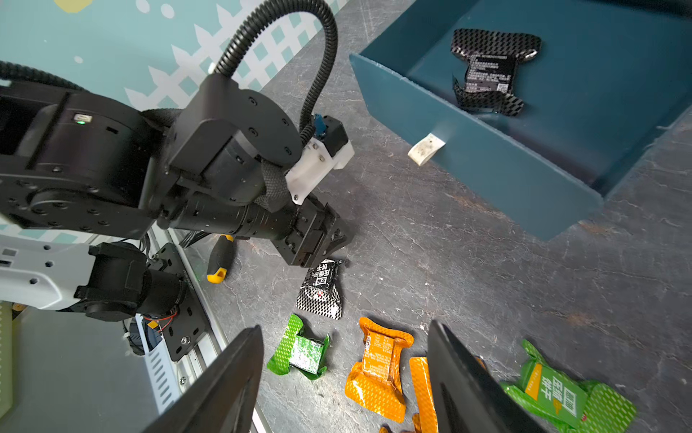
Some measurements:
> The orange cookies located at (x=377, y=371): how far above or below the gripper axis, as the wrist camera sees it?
About 18.9 cm down.
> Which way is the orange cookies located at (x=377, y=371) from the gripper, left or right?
Should be right.
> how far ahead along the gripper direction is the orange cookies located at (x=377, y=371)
10.8 cm in the pointing direction.
